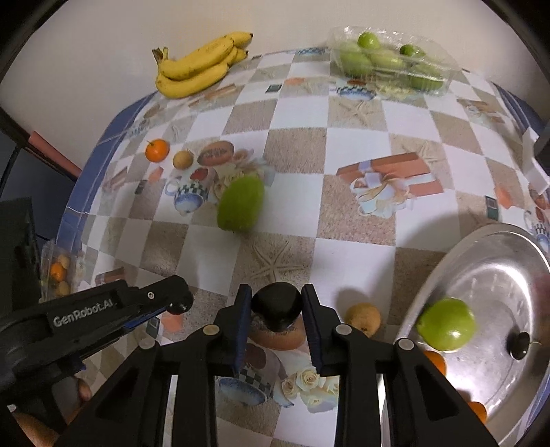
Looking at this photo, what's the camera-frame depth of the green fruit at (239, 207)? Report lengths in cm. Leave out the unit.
16.5
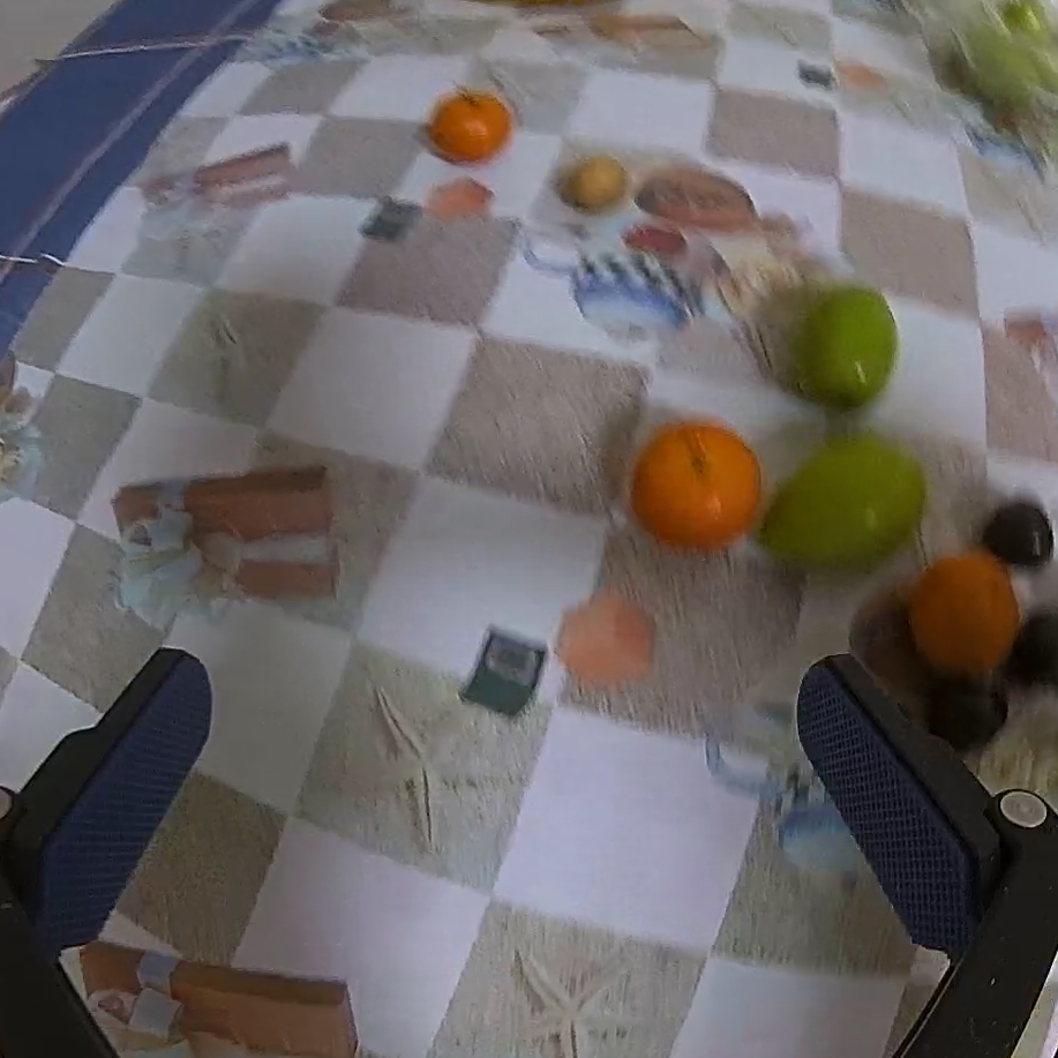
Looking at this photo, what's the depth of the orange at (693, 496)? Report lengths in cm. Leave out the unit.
19.6
